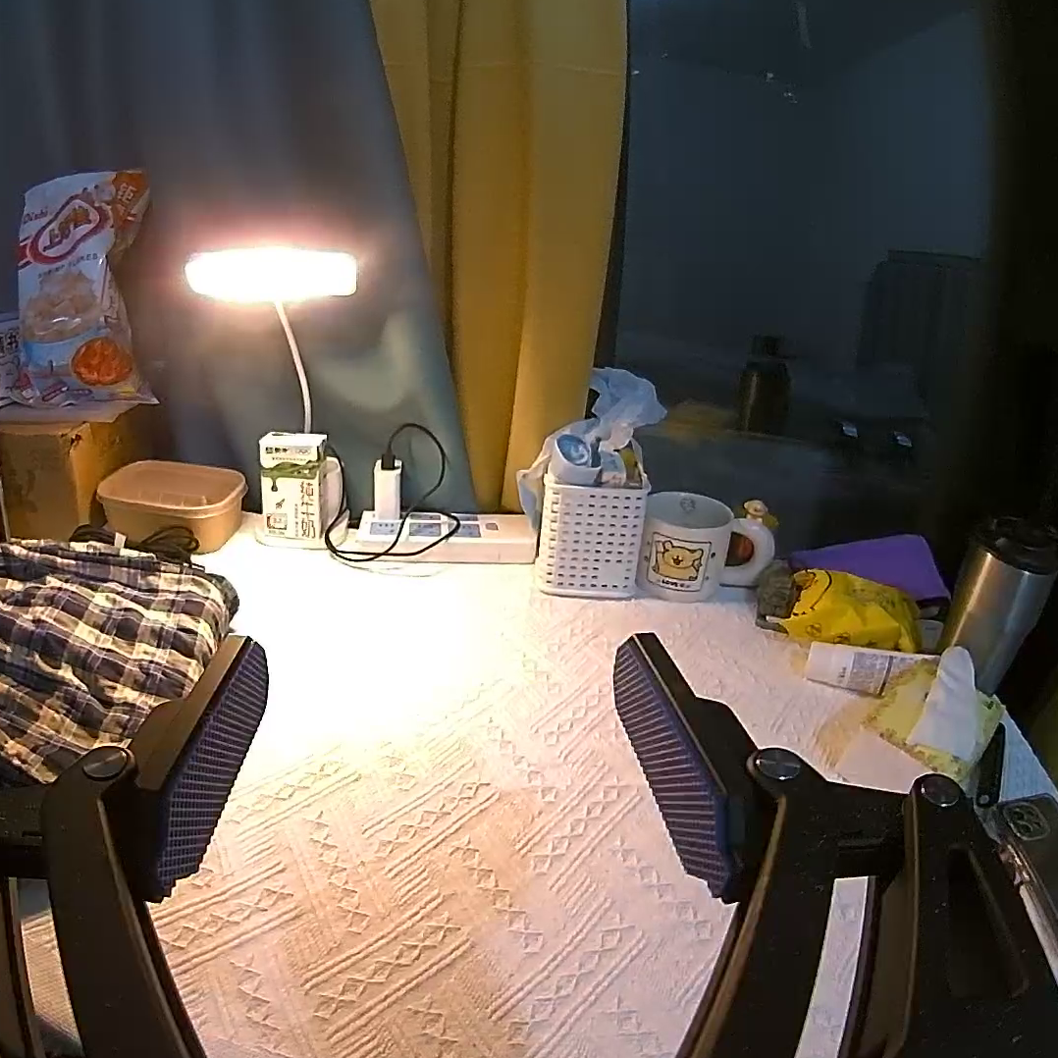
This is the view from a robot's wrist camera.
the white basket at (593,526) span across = 3.7 inches
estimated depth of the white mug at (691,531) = 21.0 inches
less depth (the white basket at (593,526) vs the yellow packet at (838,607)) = the yellow packet
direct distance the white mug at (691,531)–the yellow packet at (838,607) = 6.3 inches
